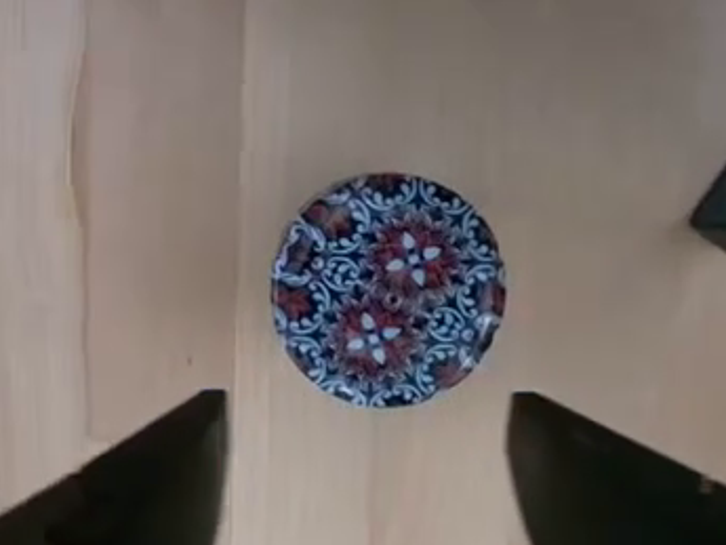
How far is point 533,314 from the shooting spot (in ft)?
0.737

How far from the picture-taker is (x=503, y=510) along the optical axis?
0.230 m

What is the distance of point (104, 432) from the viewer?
0.212m

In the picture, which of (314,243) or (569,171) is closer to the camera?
(314,243)

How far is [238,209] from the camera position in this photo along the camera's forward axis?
0.211 meters

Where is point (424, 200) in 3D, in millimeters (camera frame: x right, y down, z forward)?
(15, -18, 176)

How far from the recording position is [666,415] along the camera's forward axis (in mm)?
233

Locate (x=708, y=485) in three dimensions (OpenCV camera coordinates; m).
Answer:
(0.037, 0.023, 0.076)

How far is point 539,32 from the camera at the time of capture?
0.709 ft

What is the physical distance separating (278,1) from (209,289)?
0.090 metres

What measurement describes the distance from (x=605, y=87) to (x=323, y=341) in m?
0.121

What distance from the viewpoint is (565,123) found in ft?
0.721

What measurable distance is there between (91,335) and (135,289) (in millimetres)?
21

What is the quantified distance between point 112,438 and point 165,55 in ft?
0.399

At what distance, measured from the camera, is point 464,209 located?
7.03 inches

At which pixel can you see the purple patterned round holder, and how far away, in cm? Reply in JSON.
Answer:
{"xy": [390, 293], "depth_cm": 17.7}
